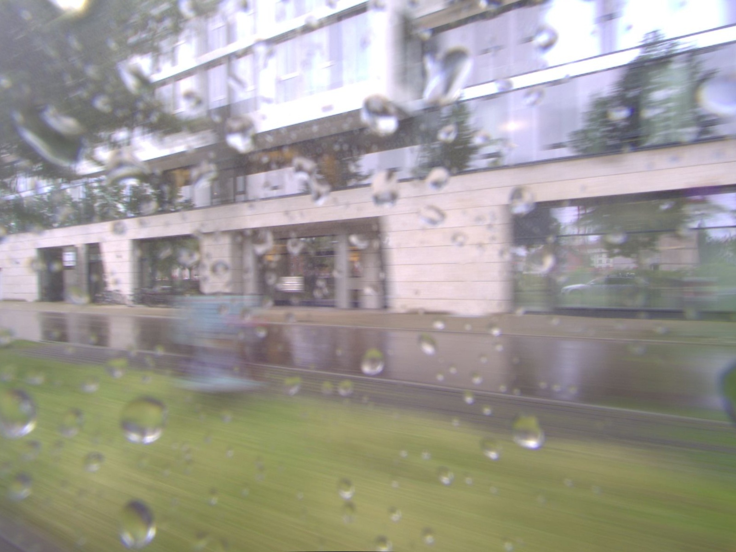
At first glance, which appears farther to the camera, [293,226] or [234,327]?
[293,226]

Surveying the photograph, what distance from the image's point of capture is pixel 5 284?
3293 centimetres

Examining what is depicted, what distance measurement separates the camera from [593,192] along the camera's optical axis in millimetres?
14060

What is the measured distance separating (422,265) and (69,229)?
24596mm

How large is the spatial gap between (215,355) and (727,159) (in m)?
14.2

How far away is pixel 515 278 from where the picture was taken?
15.8 m

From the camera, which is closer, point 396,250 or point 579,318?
point 579,318

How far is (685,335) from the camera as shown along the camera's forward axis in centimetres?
1067

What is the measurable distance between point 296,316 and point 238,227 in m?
6.87

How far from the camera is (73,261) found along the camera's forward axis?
26.8 meters

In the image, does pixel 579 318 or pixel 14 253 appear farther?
pixel 14 253

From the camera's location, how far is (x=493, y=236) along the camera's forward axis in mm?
15489

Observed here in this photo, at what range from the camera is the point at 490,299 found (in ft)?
50.9

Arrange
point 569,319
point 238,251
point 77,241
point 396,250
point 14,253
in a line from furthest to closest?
point 14,253
point 77,241
point 238,251
point 396,250
point 569,319

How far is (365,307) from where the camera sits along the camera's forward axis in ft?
66.7

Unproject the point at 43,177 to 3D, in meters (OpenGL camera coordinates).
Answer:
(-6.21, 1.81, -8.29)

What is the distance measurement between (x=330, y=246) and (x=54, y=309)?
47.6 feet

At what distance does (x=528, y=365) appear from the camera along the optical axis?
25.6 feet

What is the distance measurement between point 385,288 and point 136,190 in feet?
53.0

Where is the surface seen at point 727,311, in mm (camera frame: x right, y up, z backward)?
(9721, -923, -12891)

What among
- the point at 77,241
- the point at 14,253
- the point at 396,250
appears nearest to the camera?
the point at 396,250

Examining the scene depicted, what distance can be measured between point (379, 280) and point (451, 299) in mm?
4622

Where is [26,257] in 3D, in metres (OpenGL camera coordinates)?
(-24.78, 1.30, -31.30)
